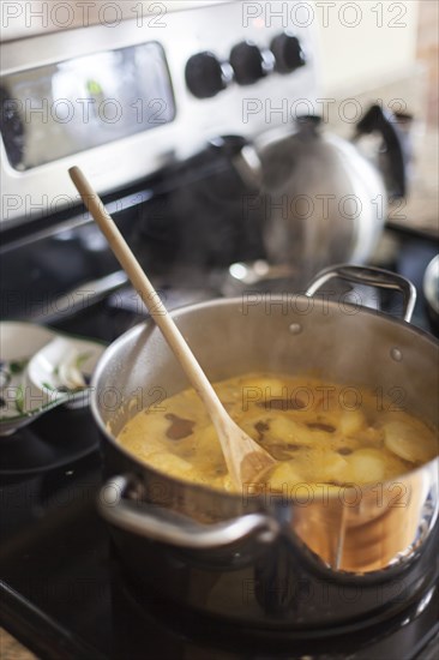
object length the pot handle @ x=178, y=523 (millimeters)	114
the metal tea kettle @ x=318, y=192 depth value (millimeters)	1296
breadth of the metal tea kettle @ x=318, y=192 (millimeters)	219
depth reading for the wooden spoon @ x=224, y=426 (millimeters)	1006
